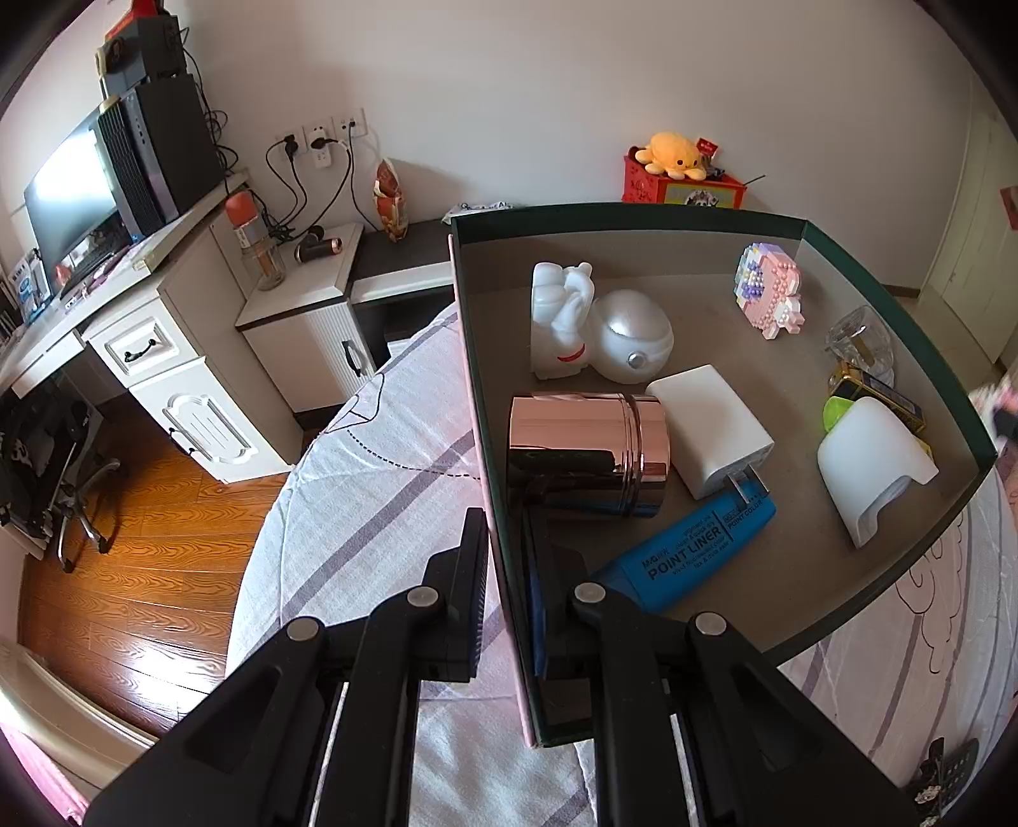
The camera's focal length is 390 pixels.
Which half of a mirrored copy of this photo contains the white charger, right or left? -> left
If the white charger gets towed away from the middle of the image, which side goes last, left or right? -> left
